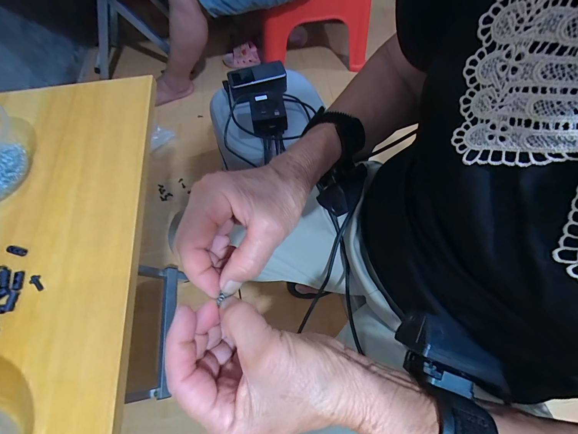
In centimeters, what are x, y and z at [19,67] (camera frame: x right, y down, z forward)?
(-88.3, -48.9, 92.6)

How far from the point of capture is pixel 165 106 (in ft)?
3.62

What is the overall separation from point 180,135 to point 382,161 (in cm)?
86.4

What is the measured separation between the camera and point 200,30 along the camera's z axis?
867 millimetres

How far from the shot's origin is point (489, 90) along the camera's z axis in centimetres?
16.9

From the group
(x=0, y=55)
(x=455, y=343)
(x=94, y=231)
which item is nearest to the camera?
(x=455, y=343)

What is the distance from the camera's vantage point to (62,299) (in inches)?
11.13

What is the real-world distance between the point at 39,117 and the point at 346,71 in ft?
3.51

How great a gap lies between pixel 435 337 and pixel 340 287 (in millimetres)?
235

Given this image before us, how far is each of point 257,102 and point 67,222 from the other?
42.6 centimetres

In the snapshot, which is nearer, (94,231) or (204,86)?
(94,231)

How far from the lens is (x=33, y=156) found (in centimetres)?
36.5

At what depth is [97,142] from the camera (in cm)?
37.0

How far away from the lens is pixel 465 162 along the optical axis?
0.20 meters

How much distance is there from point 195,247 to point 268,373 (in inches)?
3.43

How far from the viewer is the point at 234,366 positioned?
19.2cm

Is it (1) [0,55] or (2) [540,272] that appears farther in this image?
(1) [0,55]

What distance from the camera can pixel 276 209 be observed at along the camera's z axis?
0.19 metres

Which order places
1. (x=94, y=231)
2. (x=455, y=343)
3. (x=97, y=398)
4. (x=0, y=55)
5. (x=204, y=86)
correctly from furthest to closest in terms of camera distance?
(x=204, y=86)
(x=0, y=55)
(x=94, y=231)
(x=97, y=398)
(x=455, y=343)

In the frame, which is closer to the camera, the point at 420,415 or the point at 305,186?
the point at 420,415

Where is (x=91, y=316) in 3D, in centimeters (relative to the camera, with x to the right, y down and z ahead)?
(-19.3, 9.7, 27.7)

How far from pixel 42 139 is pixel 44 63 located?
96.1 centimetres

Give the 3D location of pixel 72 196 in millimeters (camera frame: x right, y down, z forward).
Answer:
(-260, -25, 340)
